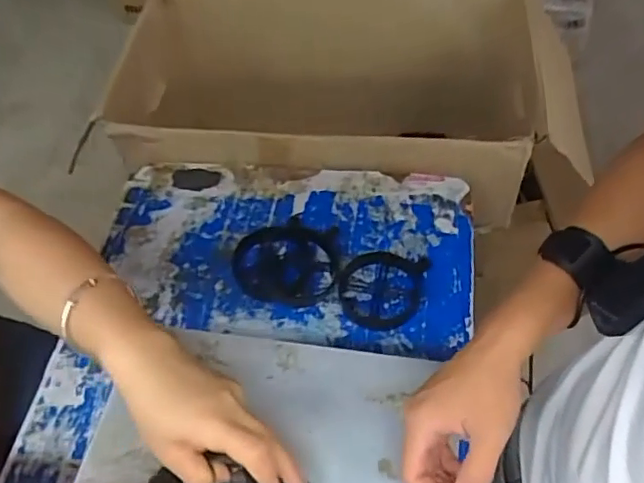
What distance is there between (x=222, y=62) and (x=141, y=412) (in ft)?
3.176

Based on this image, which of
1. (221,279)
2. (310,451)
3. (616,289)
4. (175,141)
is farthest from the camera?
(175,141)

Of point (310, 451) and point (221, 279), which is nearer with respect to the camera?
point (310, 451)

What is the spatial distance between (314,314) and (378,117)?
67.1 centimetres

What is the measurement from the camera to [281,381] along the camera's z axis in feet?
1.643

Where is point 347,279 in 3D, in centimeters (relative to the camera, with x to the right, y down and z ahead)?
(3.3, 4.9, 73.2)

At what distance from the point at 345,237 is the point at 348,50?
583 mm

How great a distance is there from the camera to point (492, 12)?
1106 mm

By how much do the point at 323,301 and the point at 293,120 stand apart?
617mm

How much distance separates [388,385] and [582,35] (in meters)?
2.062

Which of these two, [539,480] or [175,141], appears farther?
[175,141]

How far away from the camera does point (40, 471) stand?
63.3 centimetres

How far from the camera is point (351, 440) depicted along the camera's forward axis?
46.5cm

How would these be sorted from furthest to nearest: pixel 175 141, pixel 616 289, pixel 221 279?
pixel 175 141, pixel 221 279, pixel 616 289

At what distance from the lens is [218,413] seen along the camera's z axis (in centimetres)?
39.8

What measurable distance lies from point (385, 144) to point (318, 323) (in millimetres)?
266

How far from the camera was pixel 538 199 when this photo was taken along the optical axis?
120.9cm

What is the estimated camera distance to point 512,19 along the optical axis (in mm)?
1131

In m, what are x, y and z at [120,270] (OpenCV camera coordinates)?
(-0.264, 0.038, 0.770)

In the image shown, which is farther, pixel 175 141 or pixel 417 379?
pixel 175 141

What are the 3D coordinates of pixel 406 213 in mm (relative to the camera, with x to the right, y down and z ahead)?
(118, -39, 790)

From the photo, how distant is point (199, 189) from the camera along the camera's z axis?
842 millimetres

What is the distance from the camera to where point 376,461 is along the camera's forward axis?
0.454 m
